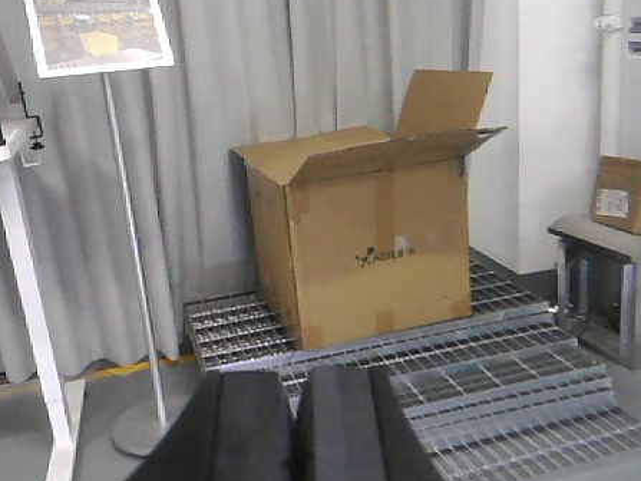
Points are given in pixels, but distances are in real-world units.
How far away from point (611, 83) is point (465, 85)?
597 mm

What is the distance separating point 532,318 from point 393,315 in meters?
0.416

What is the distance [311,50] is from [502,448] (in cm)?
131.1

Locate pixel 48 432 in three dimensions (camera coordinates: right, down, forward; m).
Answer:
(-0.746, 0.527, 1.927)

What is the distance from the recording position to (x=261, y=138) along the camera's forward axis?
229.9 centimetres

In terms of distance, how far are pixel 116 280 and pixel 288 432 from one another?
219.2cm

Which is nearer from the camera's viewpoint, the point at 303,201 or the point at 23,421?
the point at 303,201

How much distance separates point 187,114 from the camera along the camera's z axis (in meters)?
2.219

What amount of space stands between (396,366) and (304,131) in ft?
2.951

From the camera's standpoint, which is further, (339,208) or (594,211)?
(594,211)

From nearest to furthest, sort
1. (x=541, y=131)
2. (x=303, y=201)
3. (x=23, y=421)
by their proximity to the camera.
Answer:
(x=303, y=201) < (x=23, y=421) < (x=541, y=131)

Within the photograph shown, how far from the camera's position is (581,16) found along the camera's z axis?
2284 mm

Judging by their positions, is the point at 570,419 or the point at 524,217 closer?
the point at 570,419

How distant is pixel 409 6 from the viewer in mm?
2233

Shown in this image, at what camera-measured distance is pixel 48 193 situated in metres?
2.085

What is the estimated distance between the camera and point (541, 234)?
248.6 cm

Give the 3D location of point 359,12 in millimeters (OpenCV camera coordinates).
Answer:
(123, -729, 2269)

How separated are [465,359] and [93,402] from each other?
107.7 cm

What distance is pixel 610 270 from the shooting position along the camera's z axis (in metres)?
2.047

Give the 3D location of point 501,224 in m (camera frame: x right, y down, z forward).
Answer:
(0.644, -0.057, 2.557)

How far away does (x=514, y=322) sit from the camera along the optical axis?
1974mm

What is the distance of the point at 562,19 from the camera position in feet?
7.467

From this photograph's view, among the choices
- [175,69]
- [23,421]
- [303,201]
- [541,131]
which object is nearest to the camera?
[303,201]
